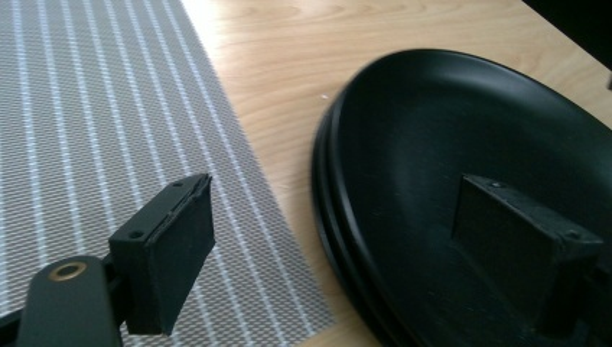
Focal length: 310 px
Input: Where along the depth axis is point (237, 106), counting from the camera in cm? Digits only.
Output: 19.8
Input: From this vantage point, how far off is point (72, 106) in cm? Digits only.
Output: 16.6
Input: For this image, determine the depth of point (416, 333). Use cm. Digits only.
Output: 11.0
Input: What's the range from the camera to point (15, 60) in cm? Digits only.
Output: 17.3
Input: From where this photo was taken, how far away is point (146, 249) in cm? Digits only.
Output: 6.4
